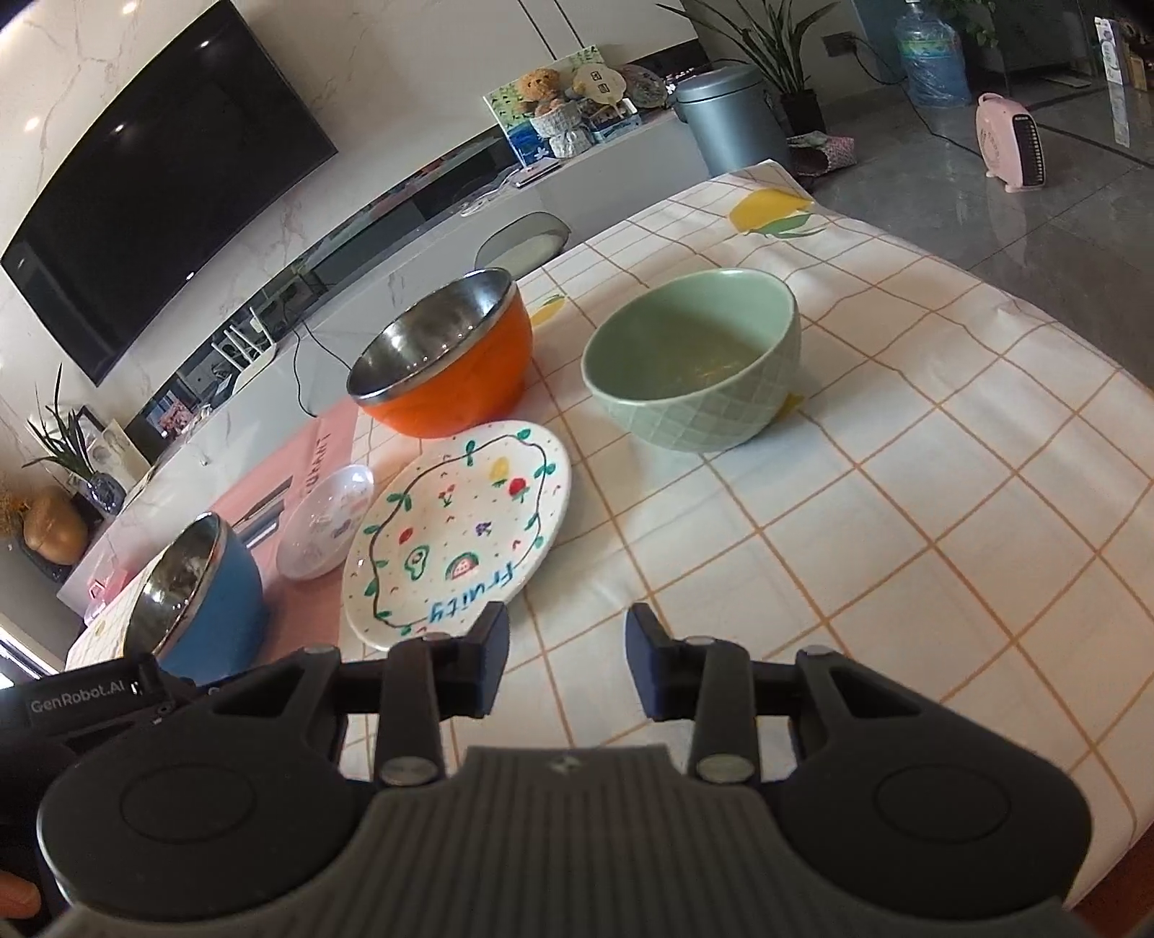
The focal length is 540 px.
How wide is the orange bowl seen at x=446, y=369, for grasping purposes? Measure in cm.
About 10.8 centimetres, judging by the image.
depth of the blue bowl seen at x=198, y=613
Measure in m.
Maybe 0.247 metres.
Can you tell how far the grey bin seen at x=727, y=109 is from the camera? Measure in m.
Around 1.040 metres.
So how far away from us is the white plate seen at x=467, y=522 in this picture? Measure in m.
Looks like 0.274 metres.
